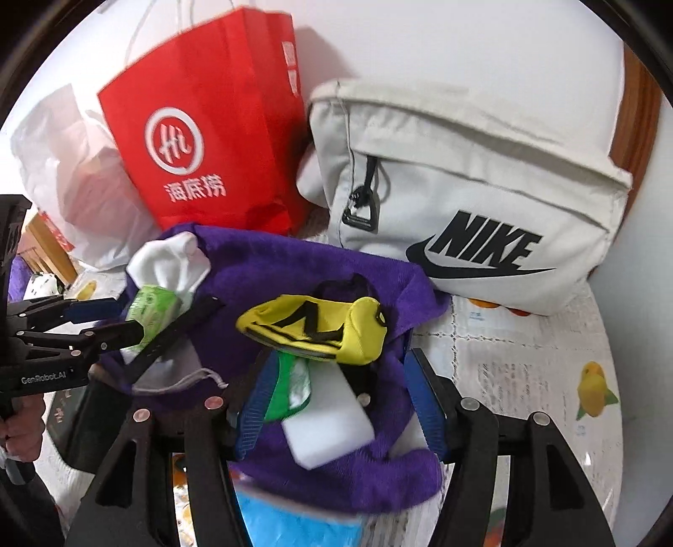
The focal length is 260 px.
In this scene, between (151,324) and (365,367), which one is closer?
(365,367)

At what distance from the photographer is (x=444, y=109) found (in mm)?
144

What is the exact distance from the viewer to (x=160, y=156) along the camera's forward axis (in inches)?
8.49

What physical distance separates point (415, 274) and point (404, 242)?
0.031m

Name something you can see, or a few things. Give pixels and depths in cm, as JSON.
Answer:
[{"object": "fruit-printed tablecloth", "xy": [525, 370], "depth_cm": 18.8}]

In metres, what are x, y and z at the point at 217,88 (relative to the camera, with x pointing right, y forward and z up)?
(-0.111, 0.161, 0.175)

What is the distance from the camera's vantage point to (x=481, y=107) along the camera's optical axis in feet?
0.487

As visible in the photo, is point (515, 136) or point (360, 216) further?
point (360, 216)

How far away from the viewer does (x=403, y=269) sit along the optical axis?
227 millimetres

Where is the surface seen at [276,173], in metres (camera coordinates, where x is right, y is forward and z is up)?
(-0.066, 0.238, 0.113)

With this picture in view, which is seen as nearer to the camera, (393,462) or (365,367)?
(393,462)

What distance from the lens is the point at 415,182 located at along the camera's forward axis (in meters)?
0.179

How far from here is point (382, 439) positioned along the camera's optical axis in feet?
0.470

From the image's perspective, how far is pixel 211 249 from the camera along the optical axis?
0.290m

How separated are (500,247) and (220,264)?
11.60 inches

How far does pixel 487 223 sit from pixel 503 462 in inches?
7.60

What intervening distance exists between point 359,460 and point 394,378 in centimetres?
6.1

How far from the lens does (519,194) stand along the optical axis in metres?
0.159
